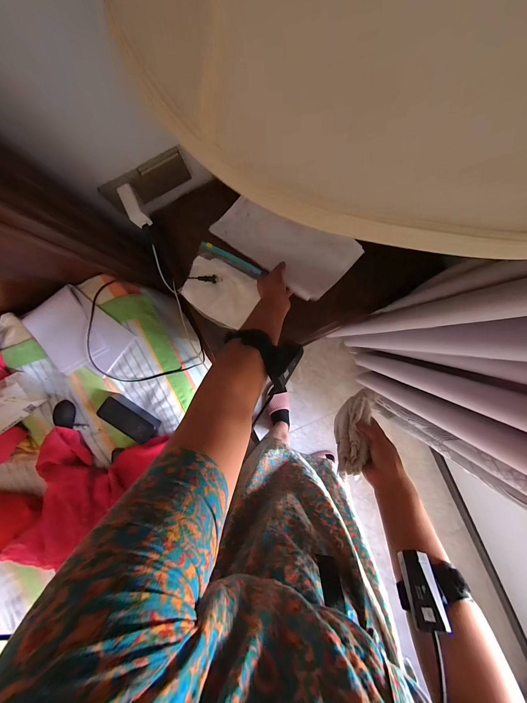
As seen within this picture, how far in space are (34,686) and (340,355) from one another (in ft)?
3.956

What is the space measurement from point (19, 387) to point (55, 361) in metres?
0.083

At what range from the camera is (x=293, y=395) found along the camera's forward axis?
1.238 metres

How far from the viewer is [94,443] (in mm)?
636

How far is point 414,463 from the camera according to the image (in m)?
1.304

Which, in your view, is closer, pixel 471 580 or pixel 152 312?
pixel 152 312

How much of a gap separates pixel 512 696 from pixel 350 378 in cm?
98.1

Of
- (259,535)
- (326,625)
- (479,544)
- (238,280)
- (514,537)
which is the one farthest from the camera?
(479,544)

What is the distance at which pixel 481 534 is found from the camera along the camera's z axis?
115.9 centimetres

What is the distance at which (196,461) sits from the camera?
0.750 ft

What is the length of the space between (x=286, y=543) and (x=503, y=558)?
1.364 m

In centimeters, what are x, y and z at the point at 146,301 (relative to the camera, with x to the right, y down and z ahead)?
(-30.1, -12.9, 66.2)

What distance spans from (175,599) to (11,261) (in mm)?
767

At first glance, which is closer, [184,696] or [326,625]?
[184,696]

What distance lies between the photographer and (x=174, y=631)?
136mm

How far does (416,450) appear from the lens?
4.248 ft

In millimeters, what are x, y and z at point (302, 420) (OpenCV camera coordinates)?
(187, 329, 1225)

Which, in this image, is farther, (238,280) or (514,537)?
(514,537)

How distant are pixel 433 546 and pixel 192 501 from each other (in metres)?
0.359

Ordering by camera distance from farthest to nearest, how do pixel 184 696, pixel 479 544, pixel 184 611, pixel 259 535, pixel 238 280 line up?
1. pixel 479 544
2. pixel 238 280
3. pixel 259 535
4. pixel 184 611
5. pixel 184 696

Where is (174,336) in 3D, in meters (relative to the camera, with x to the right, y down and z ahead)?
(-0.262, -0.045, 0.753)

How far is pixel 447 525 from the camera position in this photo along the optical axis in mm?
1289

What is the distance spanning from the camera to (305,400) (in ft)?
4.054
